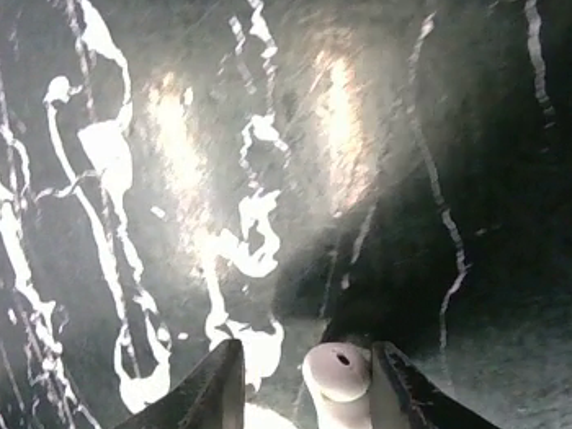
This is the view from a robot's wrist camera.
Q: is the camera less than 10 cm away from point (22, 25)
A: no
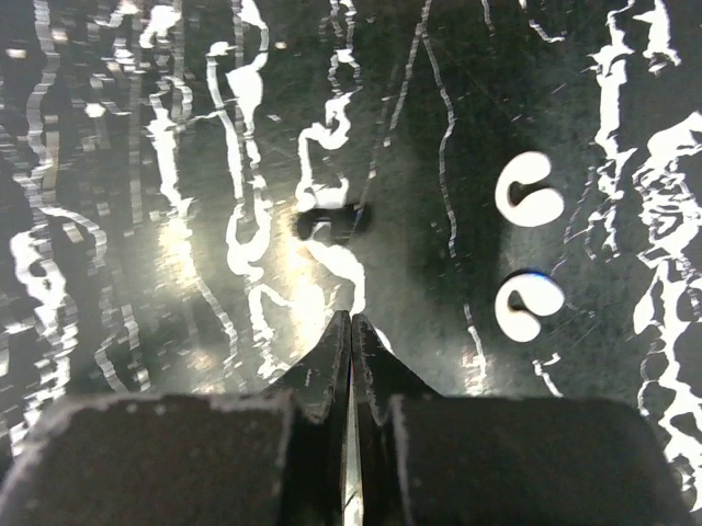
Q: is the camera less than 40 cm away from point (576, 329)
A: yes
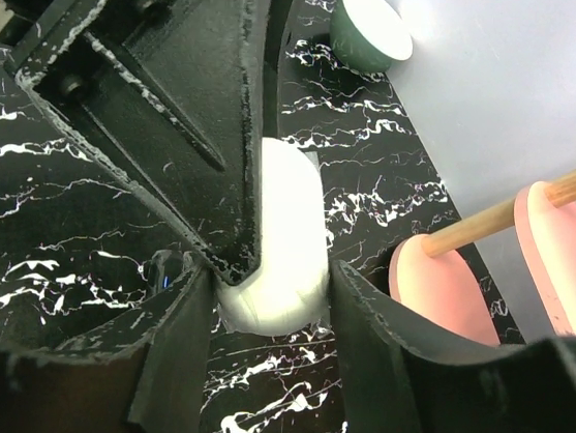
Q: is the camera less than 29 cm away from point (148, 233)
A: no
